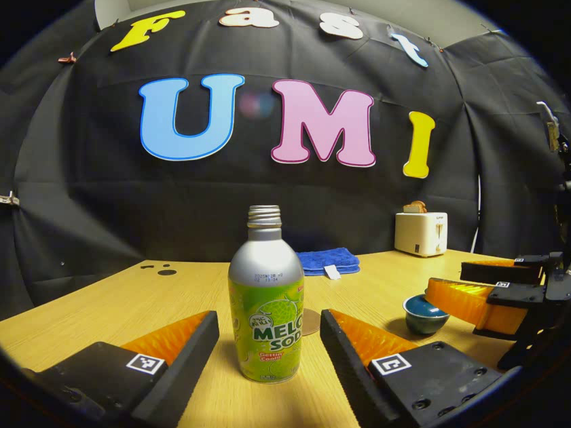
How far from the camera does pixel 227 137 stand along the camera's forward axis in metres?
0.548

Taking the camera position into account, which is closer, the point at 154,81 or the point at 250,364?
the point at 250,364

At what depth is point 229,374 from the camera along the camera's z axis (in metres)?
0.178

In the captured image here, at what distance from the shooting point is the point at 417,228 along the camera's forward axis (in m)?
0.648

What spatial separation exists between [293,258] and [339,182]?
532mm

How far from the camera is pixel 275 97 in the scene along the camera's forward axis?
0.559 metres

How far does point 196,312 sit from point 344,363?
0.318 metres

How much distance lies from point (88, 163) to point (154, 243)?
0.383 m

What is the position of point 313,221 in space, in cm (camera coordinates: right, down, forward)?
(8.5, 2.6, 65.4)

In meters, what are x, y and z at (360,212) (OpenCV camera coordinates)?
(0.250, -0.005, 0.690)

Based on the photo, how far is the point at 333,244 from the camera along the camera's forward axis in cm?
68.3

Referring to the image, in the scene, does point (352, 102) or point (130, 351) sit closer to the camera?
point (130, 351)

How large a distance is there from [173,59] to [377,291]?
3.053 ft

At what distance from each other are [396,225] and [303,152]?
469 millimetres

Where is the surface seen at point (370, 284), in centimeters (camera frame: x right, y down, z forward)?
(19.7, 18.2, 44.7)

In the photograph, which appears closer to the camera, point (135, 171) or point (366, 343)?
point (366, 343)

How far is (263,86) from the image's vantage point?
1.783ft

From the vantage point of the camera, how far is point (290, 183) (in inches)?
24.32

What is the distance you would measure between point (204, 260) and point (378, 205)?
603 millimetres

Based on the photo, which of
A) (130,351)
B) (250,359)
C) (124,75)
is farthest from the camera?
(124,75)

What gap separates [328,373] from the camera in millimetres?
179

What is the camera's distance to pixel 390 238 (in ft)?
2.433

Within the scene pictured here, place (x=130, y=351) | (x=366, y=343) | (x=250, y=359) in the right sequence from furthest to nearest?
(x=250, y=359) → (x=366, y=343) → (x=130, y=351)
